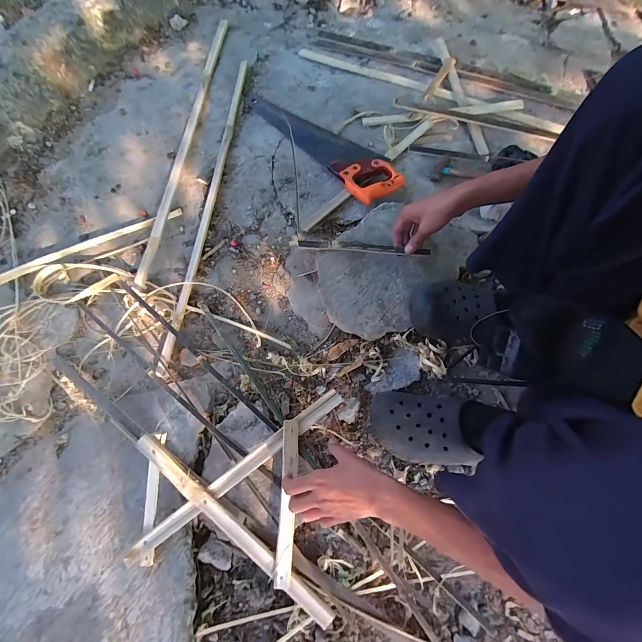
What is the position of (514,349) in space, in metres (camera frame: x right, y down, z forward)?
(0.216, 0.032, 0.363)

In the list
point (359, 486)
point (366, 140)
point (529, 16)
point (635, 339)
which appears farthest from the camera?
point (529, 16)

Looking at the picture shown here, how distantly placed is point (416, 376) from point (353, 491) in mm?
269

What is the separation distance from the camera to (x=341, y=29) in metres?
1.015

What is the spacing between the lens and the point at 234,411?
2.002ft

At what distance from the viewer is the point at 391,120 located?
2.822 ft

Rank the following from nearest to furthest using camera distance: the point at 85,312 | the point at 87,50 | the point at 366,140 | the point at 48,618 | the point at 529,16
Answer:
1. the point at 48,618
2. the point at 85,312
3. the point at 366,140
4. the point at 87,50
5. the point at 529,16

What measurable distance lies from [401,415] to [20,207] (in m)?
1.019

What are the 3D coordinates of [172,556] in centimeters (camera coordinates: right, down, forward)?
(-23.3, 36.9, 50.9)

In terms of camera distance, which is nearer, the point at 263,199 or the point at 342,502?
the point at 342,502

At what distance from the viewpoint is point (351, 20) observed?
3.391ft

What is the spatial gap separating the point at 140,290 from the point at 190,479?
41.9 cm

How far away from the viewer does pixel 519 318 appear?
362 millimetres

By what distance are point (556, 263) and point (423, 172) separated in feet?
1.584

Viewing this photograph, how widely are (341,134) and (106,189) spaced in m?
0.617

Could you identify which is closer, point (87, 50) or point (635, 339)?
point (635, 339)

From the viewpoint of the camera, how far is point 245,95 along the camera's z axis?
0.913m

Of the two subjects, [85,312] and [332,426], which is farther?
[85,312]

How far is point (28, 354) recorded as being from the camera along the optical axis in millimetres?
657

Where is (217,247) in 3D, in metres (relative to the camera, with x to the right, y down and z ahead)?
(-0.243, -0.172, 0.761)

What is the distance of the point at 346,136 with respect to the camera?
836mm

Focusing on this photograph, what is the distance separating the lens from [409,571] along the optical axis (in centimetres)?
53.9

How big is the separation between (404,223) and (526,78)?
2.344ft
